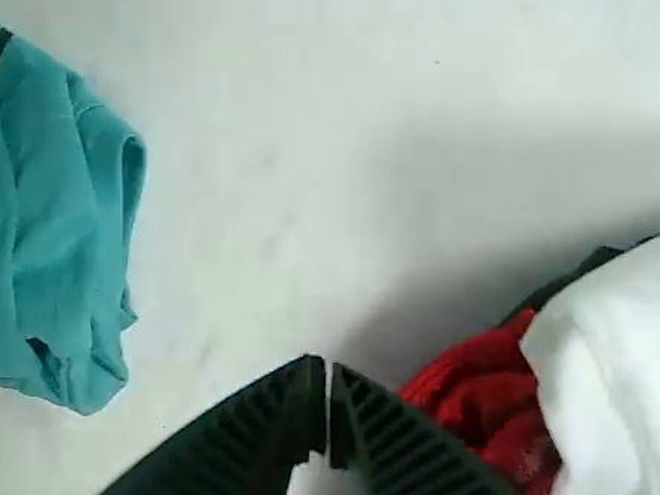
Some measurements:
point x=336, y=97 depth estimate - 26.3 cm
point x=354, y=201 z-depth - 26.6 cm
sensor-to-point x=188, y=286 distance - 26.1 cm
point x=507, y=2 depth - 26.7 cm
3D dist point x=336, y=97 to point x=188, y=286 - 9.3 cm
